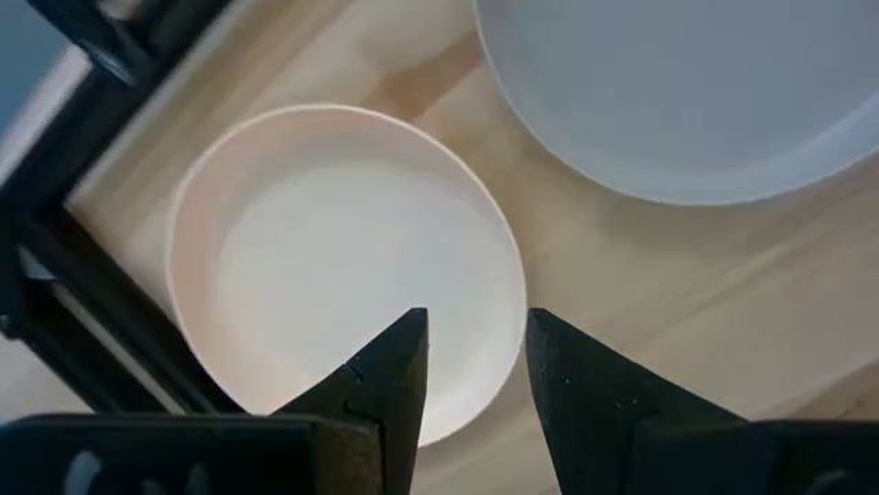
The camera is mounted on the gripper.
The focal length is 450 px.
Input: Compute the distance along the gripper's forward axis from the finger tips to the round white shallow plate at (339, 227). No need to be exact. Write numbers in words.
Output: thirteen centimetres
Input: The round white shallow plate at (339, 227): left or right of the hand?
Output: left
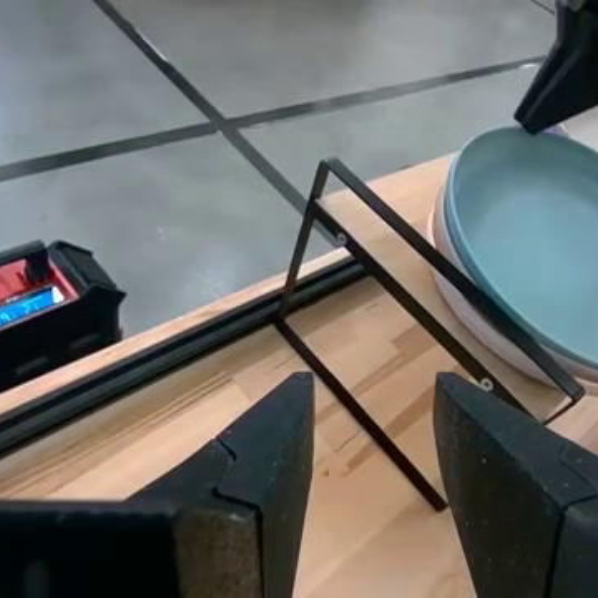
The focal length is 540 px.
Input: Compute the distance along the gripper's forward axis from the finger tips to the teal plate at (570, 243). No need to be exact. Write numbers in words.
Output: twenty-six centimetres
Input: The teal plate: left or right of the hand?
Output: right
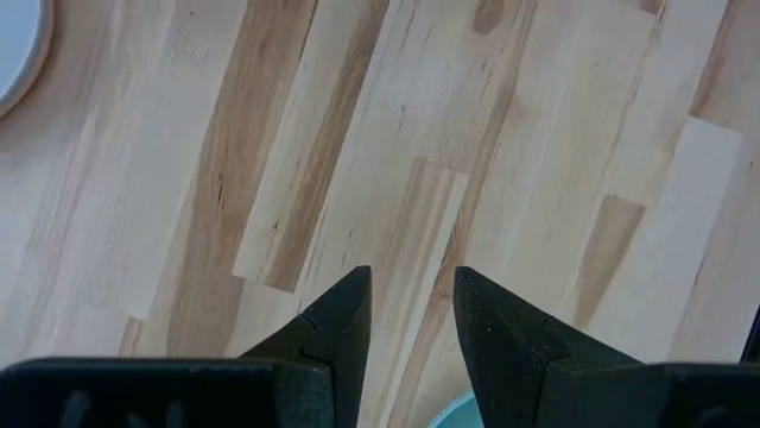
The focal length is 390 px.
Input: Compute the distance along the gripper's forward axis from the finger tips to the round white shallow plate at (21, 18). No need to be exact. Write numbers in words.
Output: eighteen centimetres
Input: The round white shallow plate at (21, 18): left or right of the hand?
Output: left
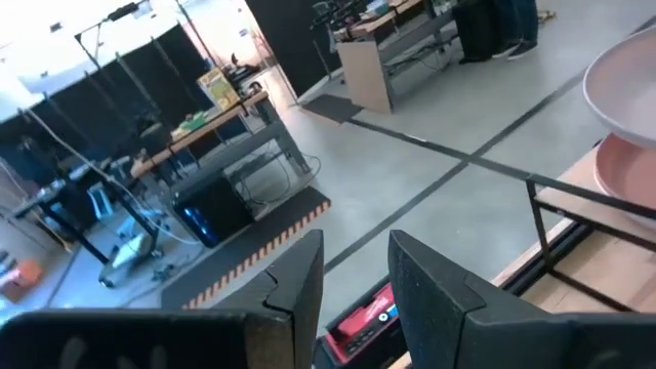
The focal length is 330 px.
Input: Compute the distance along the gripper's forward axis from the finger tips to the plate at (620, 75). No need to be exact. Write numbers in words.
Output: twenty-four centimetres
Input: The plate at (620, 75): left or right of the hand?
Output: right
